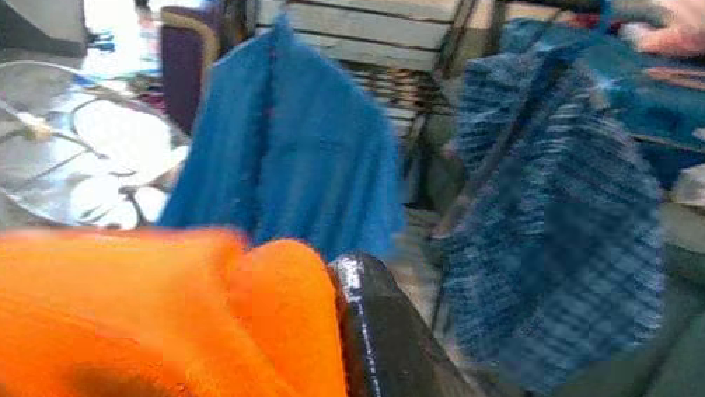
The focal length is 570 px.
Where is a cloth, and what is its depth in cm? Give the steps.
Location: (552, 281)
Edges: (546, 52), (557, 386)
Size in the image = sqrt((557 - 546)**2 + (386 - 52)**2) = 334 px
Actual size ~ 43.4 cm
Depth = focal length * actual size / size in the image = 570 * 43.4 / 334 = 74.1 cm
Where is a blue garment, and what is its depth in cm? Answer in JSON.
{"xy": [295, 155], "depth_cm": 69.9}
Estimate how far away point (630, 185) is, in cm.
64.2
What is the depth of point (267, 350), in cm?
6.3
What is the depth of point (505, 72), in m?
0.79
